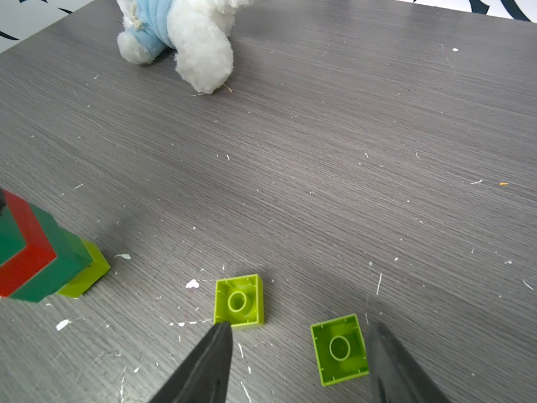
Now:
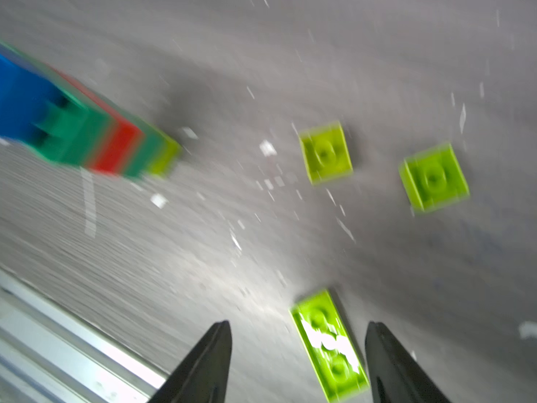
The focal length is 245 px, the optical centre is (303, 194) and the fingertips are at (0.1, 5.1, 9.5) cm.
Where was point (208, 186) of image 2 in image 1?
[119, 314]
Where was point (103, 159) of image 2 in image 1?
out of view
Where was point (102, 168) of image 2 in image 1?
out of view
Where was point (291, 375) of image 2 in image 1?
out of view
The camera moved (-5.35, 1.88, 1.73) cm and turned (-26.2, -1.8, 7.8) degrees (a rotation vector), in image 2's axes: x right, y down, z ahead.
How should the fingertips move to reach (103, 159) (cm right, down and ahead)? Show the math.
In image 1: out of view, so can't triangulate
Depth ≈ 14.1 cm
Right of the camera = (x − centre x) × depth ÷ focal length = (103 − 303) × 14.1 ÷ 245 = -11.5 cm
Down from the camera = (y − centre y) × depth ÷ focal length = (159 − 194) × 14.1 ÷ 245 = -2.0 cm
From the fingertips = (right, down, depth) − fingertips = (-11.5, -2.0, 14.1) − (0.1, 5.1, 9.5) = (-11.6, -7.1, 4.6) cm
Is that point where the fingertips would close? no
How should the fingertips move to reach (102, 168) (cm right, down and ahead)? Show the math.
In image 1: out of view, so can't triangulate
Depth ≈ 14.4 cm
Right of the camera = (x − centre x) × depth ÷ focal length = (102 − 303) × 14.4 ÷ 245 = -11.8 cm
Down from the camera = (y − centre y) × depth ÷ focal length = (168 − 194) × 14.4 ÷ 245 = -1.5 cm
From the fingertips = (right, down, depth) − fingertips = (-11.8, -1.5, 14.4) − (0.1, 5.1, 9.5) = (-11.9, -6.6, 4.9) cm
Is that point where the fingertips would close? no
